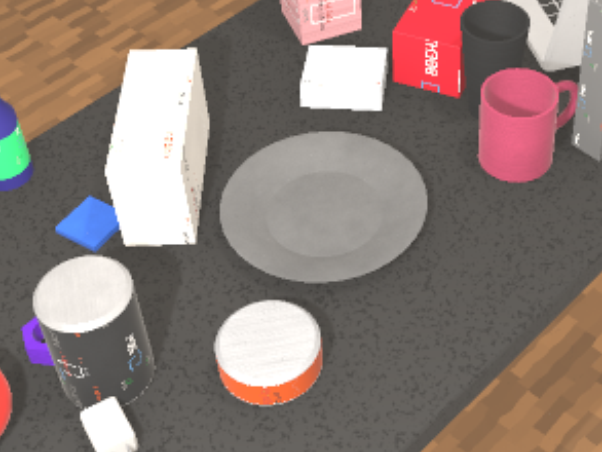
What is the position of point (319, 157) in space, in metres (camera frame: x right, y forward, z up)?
(0.018, 1.122, 0.066)

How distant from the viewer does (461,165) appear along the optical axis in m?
1.114

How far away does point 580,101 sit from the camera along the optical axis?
3.528 feet

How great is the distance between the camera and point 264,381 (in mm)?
924

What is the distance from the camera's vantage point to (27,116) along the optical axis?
8.127ft

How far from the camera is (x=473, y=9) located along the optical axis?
3.631 ft

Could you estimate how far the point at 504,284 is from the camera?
101.1 centimetres

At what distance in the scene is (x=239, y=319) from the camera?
3.167ft

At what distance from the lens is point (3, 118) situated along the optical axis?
108.7cm

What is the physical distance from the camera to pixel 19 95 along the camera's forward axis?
8.281 ft
